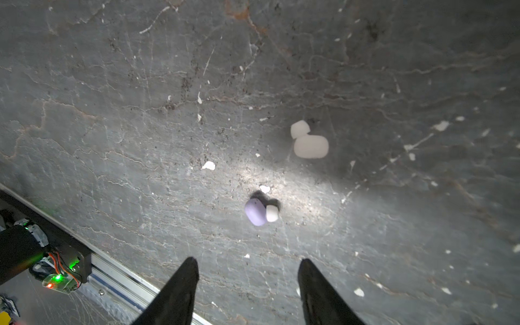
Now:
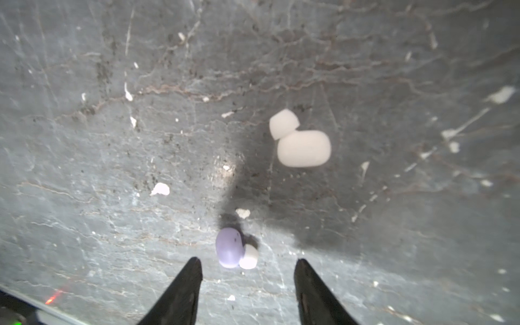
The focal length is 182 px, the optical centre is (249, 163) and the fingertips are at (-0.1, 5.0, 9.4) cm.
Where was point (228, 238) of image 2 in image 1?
[252, 207]
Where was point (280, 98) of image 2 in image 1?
[299, 113]
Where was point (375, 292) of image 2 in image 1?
[356, 260]
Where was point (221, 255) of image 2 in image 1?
[245, 219]
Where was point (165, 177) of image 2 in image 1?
[213, 157]
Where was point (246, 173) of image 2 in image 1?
[270, 160]
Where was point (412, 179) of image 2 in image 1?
[384, 176]
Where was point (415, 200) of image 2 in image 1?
[386, 191]
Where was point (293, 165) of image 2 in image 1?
[303, 157]
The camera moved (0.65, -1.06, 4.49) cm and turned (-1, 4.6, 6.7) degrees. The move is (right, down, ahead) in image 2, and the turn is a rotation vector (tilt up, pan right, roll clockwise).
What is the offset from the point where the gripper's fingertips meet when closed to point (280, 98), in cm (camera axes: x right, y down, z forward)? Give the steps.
In image 1: (299, 113)
Lens distortion: small
With the camera's turn undone = (299, 113) rotated by (1, -4.6, -6.7) degrees = (278, 106)
Parallax in y = 106 - 98 = 8 px, too small to triangulate
Depth by eye ≈ 8.0 cm
Right of the camera ≈ 1.4 cm
Down from the camera ≈ -2.6 cm
From the fingertips = (right, down, depth) - fingertips = (1.4, -2.6, 8.0) - (-0.1, 5.0, 9.4) = (1.5, -7.6, -1.4) cm
If I closed now, would that point be between the fingertips? no
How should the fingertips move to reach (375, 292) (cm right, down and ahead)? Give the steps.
In image 1: (356, 260)
Lens distortion: small
With the camera's turn undone = (356, 260) rotated by (1, -4.6, -6.7) degrees = (346, 240)
Parallax in y = 240 - 292 = -52 px
Pixels from centre = 240 - 163 = 77 px
Depth = (focal length × move down - pixels from centre × move ahead) / parallax = (182 × (-1.06) - 77 × 4.49) / (-52) = (-192.92 - 345.73) / (-52) = -538.65 / (-52) = 10.4 cm
Right of the camera ≈ 7.3 cm
Down from the camera ≈ 6.9 cm
From the fingertips = (right, down, depth) - fingertips = (7.3, 6.9, 10.4) - (-0.1, 5.0, 9.4) = (7.4, 1.9, 1.0) cm
If I closed now, would that point be between the fingertips? no
